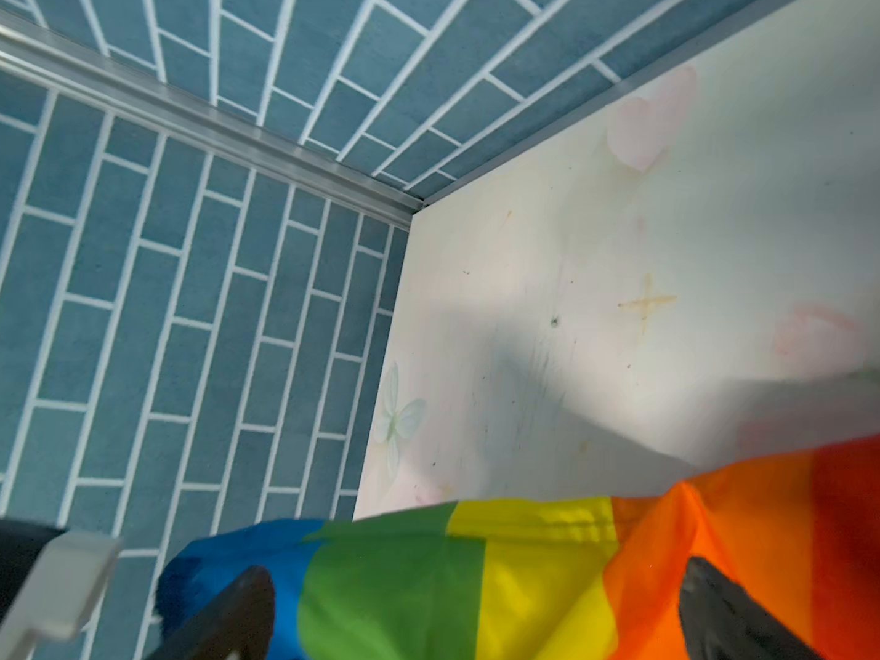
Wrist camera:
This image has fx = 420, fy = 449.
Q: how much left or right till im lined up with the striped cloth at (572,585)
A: From here, 3.8 centimetres to the right.
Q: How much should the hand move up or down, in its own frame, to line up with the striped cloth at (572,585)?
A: A correction of 5.0 centimetres down.
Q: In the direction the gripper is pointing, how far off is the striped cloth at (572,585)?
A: Approximately 3.2 centimetres.
